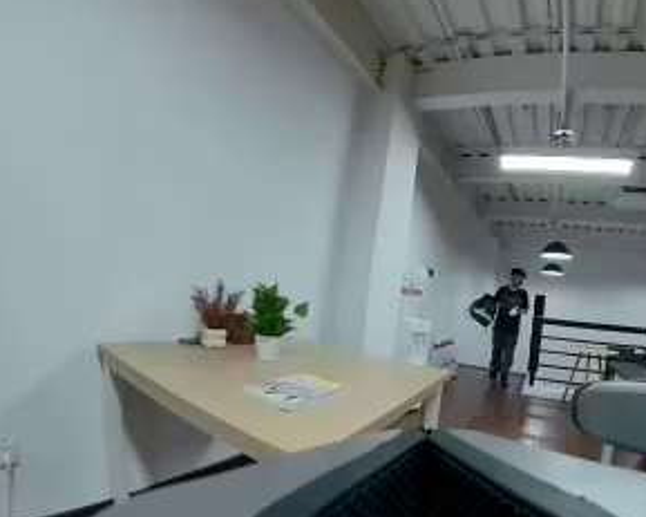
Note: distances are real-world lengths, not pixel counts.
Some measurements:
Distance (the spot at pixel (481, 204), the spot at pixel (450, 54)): 3.23 m
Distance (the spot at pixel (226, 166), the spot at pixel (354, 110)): 1.19 m
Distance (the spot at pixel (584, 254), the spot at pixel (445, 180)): 2.74 m
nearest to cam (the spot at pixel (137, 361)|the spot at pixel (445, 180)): The spot at pixel (137, 361)
